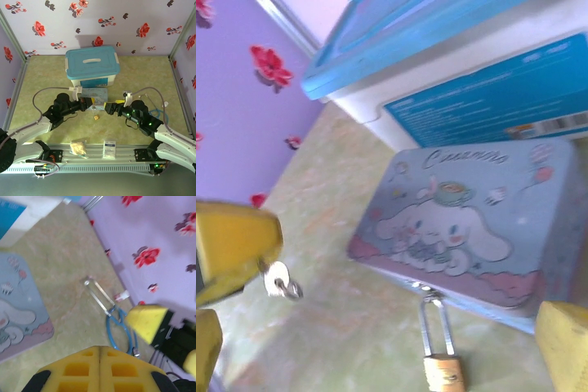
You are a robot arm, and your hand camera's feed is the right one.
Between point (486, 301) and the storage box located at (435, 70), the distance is 7 inches.
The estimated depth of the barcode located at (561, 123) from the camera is 11 inches.
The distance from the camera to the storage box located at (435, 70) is 11 inches.
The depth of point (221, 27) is 27 inches.
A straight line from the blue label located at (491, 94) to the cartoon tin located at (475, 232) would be 5 inches long.
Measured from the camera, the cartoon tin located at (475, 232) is 9 inches away.
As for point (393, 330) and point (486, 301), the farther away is point (393, 330).
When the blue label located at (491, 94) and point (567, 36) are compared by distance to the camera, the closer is point (567, 36).
